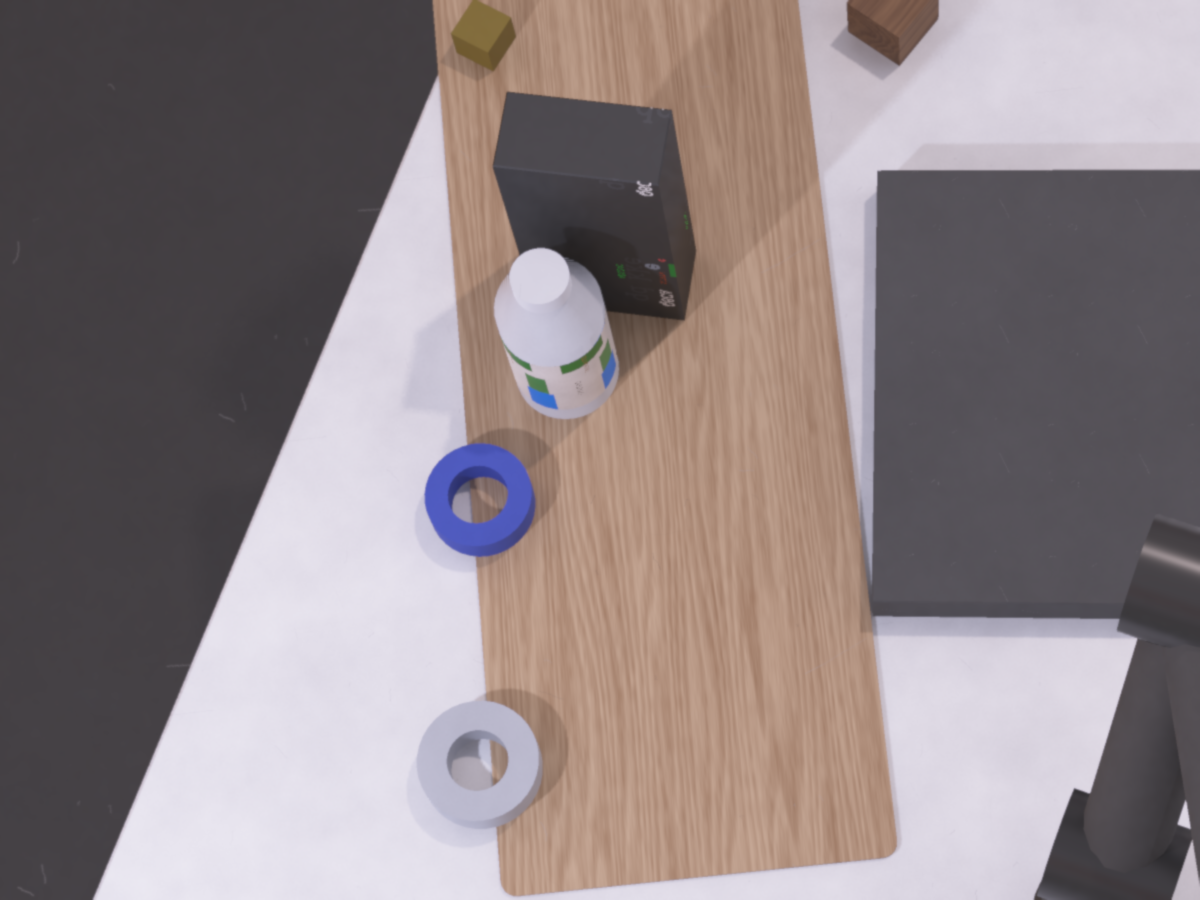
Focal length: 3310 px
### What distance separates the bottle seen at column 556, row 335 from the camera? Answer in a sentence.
The bottle seen at column 556, row 335 sits 5.5 feet from the camera.

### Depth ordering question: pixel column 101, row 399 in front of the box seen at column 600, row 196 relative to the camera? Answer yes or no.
No

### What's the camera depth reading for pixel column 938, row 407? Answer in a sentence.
The z-distance from the camera to pixel column 938, row 407 is 5.7 feet.

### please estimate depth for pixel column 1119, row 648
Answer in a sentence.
The z-distance from the camera to pixel column 1119, row 648 is 5.6 feet.

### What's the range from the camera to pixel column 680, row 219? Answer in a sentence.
From the viewpoint of this photo, pixel column 680, row 219 is 5.6 feet away.

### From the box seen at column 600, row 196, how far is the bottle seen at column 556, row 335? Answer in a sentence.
The estimated distance from the bottle seen at column 556, row 335 to the box seen at column 600, row 196 is 0.3 feet.

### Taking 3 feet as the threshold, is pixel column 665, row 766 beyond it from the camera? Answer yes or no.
Yes

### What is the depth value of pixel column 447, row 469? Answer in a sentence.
Pixel column 447, row 469 lies at roughly 5.7 feet from the camera.

